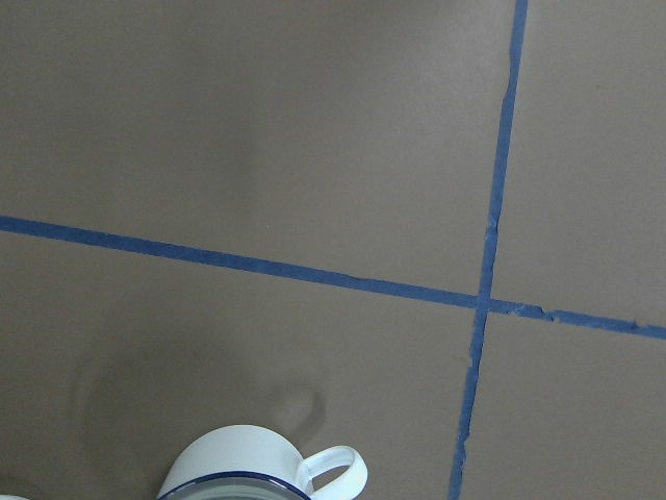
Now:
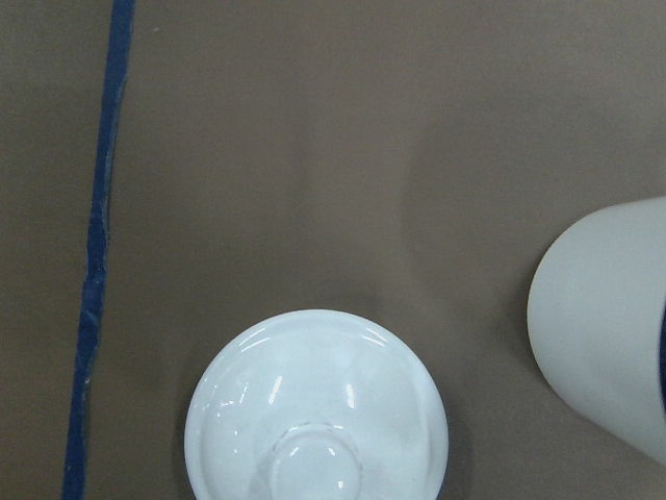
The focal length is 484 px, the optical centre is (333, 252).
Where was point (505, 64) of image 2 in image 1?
[151, 328]
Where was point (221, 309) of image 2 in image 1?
out of view
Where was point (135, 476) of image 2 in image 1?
out of view
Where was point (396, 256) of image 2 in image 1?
[63, 455]
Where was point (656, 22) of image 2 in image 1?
[257, 304]
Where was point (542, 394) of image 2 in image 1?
out of view
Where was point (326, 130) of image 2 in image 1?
[20, 367]
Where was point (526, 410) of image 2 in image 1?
out of view
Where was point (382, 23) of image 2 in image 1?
[68, 296]
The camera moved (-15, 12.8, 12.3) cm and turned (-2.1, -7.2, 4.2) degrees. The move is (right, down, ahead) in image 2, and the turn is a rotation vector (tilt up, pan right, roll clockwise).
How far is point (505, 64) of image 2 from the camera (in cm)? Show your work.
Same point in image 1: (151, 328)
Lens distortion: small
Without the rotation = (151, 328) rotated by (2.1, 7.2, -4.2) degrees = (223, 318)
Shift in x = 223 − 505 = -282 px
Pixels from centre = 223 − 333 = -110 px
Depth = (focal length × move right − pixels from centre × move ahead) / shift = (484 × (-15) − (-110) × 12.3) / (-282) = (-7260 − (-1353)) / (-282) = -5907 / (-282) = 20.9 cm
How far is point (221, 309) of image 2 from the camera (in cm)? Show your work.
Same point in image 1: out of view, so can't triangulate
Depth by eye ≈ 20.8 cm
